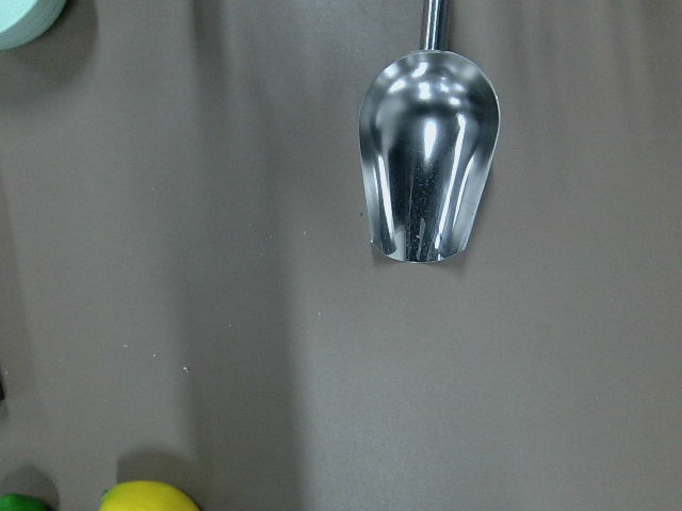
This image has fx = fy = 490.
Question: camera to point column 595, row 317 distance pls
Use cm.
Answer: About 37 centimetres.

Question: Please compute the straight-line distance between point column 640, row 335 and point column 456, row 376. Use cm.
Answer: About 14 centimetres.

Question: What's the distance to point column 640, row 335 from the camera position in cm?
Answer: About 36 centimetres.

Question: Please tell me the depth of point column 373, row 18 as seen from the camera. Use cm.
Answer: About 38 centimetres.

